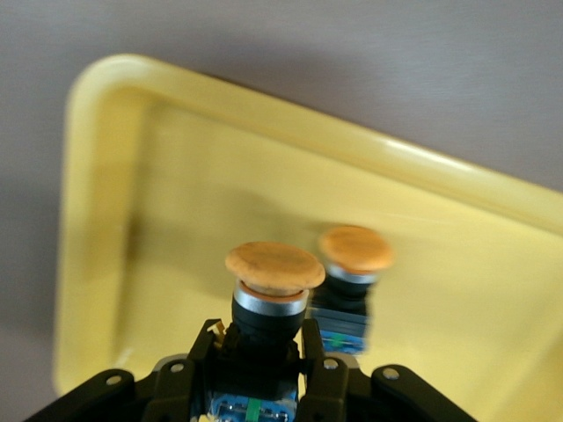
**Camera-to-yellow button at (274, 290) range, in metres? A rough figure will do. Just the number.**
0.12

**How far from the camera would you say the surface at (513, 77) is, in metres? A rough figure will do. Just the number.**
0.17

**The surface at (434, 122) vs the surface at (488, 304), which is nearer the lens?**
surface at (434, 122)

